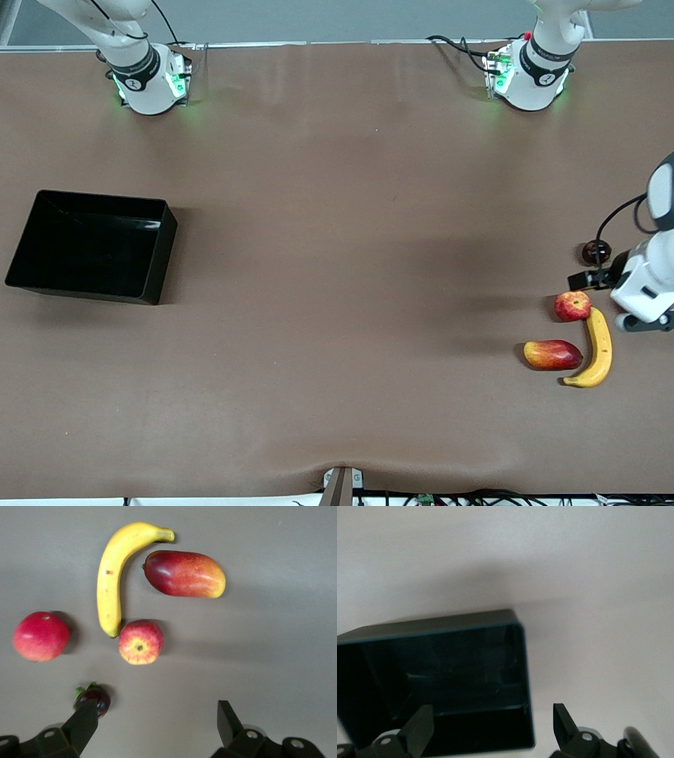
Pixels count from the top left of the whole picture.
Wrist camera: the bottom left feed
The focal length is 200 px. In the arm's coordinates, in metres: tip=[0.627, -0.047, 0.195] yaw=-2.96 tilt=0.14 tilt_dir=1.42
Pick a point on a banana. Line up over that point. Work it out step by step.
Banana: pixel (113, 574)
Going straight down, the gripper lands at: (169, 644)
Gap right in the image ≈ -0.079 m
Gap up in the image ≈ 0.118 m
Image right, in the arm's axes = (cos(yaw), sin(yaw)) = (cos(-2.96), sin(-2.96)) = (-0.984, -0.181)
Image up, in the arm's axes = (-sin(yaw), cos(yaw)) = (0.181, -0.984)
Move = gap right × image right + gap up × image up = -0.079 × (-0.984, -0.181) + 0.118 × (0.181, -0.984) = (0.099, -0.102) m
Target = tip + move = (0.627, -0.047) + (0.099, -0.102) = (0.726, -0.149) m
Distance to move = √(0.099² + (-0.102)²) = 0.142 m
Already lined up (within 0.02 m)? 0.142 ≥ 0.02, so no
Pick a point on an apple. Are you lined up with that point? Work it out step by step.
Apple: pixel (140, 642)
Going straight down, the gripper lands at: (169, 644)
Gap right in the image ≈ -0.039 m
Gap up in the image ≈ 0.019 m
Image right, in the arm's axes = (cos(yaw), sin(yaw)) = (cos(-2.96), sin(-2.96)) = (-0.984, -0.181)
Image up, in the arm's axes = (-sin(yaw), cos(yaw)) = (0.181, -0.984)
Move = gap right × image right + gap up × image up = -0.039 × (-0.984, -0.181) + 0.019 × (0.181, -0.984) = (0.042, -0.012) m
Target = tip + move = (0.627, -0.047) + (0.042, -0.012) = (0.669, -0.059) m
Distance to move = √(0.042² + (-0.012)²) = 0.044 m
Lined up (within 0.02 m)? 0.044 ≥ 0.02, so no
